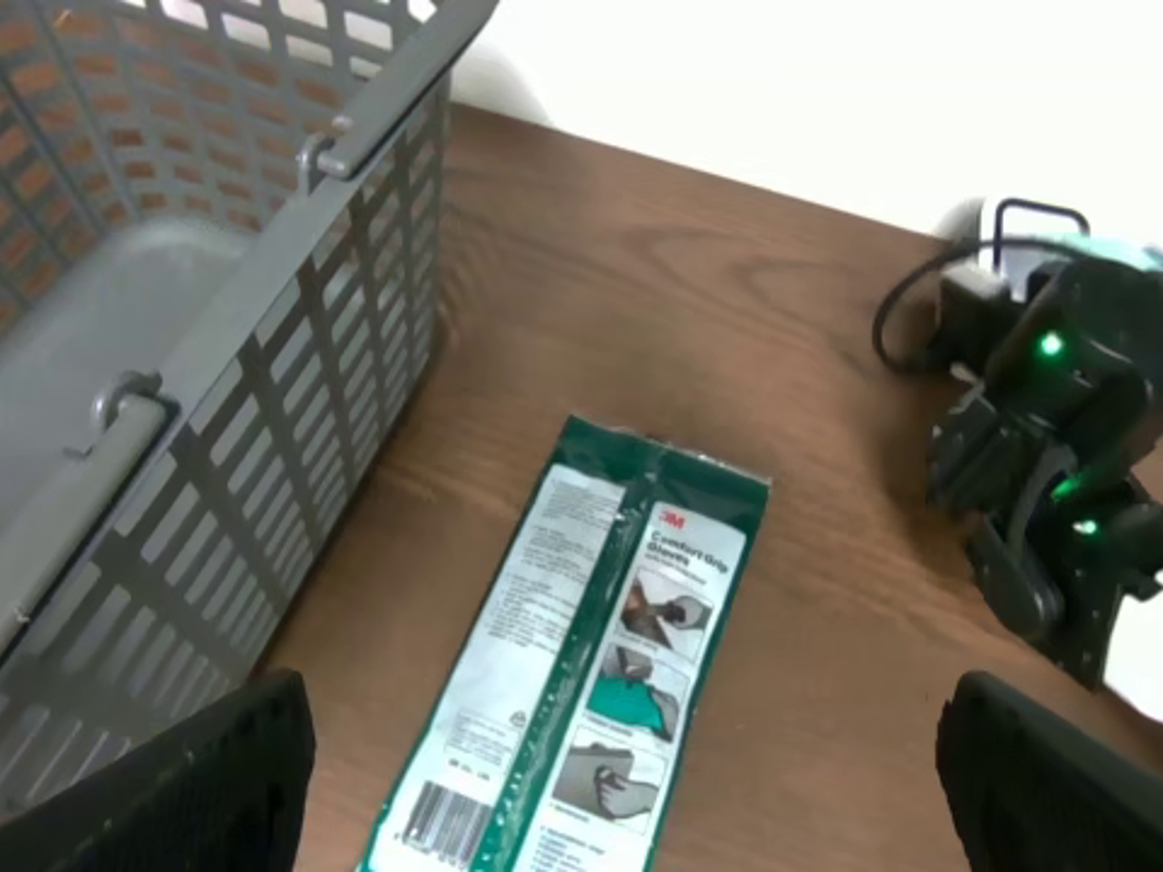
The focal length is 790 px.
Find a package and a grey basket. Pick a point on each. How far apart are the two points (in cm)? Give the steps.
Package: at (543, 766), depth ≈ 40.9 cm
Grey basket: at (144, 168), depth ≈ 49.3 cm
Difference across the image ≈ 43.0 cm
Depth difference = 49.3 - 40.9 = 8.4 cm
Straight-line distance = sqrt(difference across the image^2 + depth difference^2) = sqrt(43.0^2 + 8.4^2) = 43.8 cm
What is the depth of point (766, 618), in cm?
47.8
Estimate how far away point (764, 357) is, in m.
0.575
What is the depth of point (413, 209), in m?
0.346
